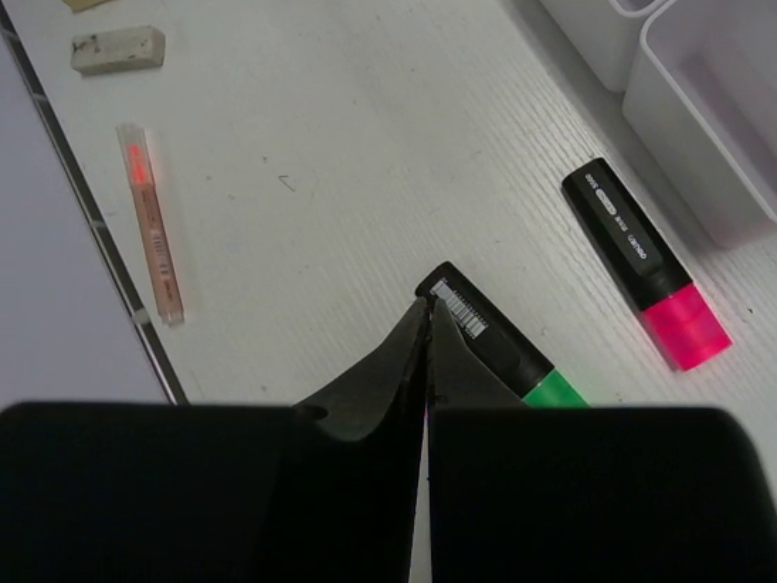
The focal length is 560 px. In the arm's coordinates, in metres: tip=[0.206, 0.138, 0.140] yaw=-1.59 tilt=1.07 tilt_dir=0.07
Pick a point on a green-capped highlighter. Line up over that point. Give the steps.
Green-capped highlighter: pixel (498, 353)
Spot straight below the gripper: (477, 329)
Offset right in the picture ≈ 0.009 m
Offset up in the picture ≈ -0.012 m
Picture right, in the arm's axes = (cos(yaw), sin(yaw)) = (cos(-1.59), sin(-1.59)) = (-0.019, -1.000)
Picture up, in the arm's axes = (-sin(yaw), cos(yaw)) = (1.000, -0.019)
Move = offset right · picture right + offset up · picture up = 0.009 · (-0.019, -1.000) + (-0.012) · (1.000, -0.019) = (-0.012, -0.009) m
Goal = tip + move = (0.206, 0.138) + (-0.012, -0.009) = (0.194, 0.129) m
Length of the move = √((-0.012)² + (-0.009)²) = 0.015 m
Already lined up (within 0.02 m)? 0.015 < 0.02, so yes
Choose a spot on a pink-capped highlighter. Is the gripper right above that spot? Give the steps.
Pink-capped highlighter: pixel (635, 250)
Spot straight below the gripper: (477, 329)
Offset right in the picture ≈ 0.072 m
Offset up in the picture ≈ 0.035 m
Picture right, in the arm's axes = (cos(yaw), sin(yaw)) = (cos(-1.59), sin(-1.59)) = (-0.019, -1.000)
Picture up, in the arm's axes = (-sin(yaw), cos(yaw)) = (1.000, -0.019)
Move = offset right · picture right + offset up · picture up = 0.072 · (-0.019, -1.000) + 0.035 · (1.000, -0.019) = (0.034, -0.073) m
Goal = tip + move = (0.206, 0.138) + (0.034, -0.073) = (0.240, 0.065) m
Length of the move = √(0.034² + (-0.073)²) = 0.081 m
Lined up (within 0.02 m)? 0.081 ≥ 0.02, so no
